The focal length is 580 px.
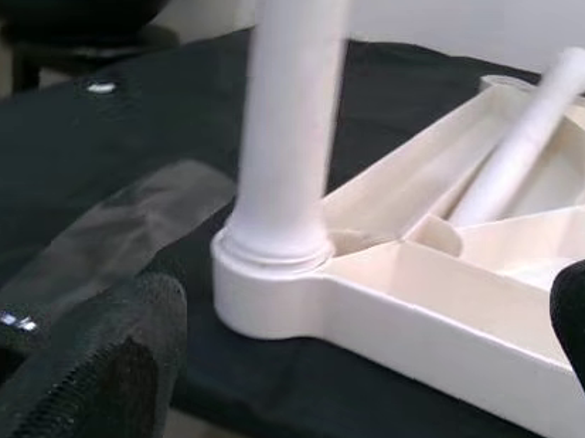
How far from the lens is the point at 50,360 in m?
0.07

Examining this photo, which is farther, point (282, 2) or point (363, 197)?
point (363, 197)

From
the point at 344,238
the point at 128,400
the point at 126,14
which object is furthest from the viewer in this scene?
the point at 126,14

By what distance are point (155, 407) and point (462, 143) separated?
0.45 metres

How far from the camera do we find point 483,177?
0.38 meters

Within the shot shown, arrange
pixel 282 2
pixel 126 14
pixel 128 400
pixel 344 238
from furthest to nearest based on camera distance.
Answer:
1. pixel 126 14
2. pixel 344 238
3. pixel 282 2
4. pixel 128 400

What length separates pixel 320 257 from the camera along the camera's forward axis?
0.906 feet

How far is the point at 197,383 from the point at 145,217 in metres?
0.16

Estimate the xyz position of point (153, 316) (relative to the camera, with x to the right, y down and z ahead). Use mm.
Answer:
(-20, 14, 84)

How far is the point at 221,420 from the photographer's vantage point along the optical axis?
23.2 cm

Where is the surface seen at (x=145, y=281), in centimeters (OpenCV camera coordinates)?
(-2.3, 1.0, 9.2)

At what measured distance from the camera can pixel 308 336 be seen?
0.904ft

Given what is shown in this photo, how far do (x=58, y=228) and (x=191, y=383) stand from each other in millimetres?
156

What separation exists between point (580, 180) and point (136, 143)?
14.27 inches

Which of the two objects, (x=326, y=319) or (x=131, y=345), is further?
(x=326, y=319)

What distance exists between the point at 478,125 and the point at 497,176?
6.41 inches

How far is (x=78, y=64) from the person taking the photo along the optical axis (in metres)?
0.91

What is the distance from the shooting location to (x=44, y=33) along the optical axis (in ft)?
2.96

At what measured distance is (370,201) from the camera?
1.196 ft

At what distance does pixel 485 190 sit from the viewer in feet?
1.20

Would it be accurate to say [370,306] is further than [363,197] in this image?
No

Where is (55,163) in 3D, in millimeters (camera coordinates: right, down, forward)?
(-177, -41, 441)

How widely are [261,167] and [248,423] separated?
0.11 metres
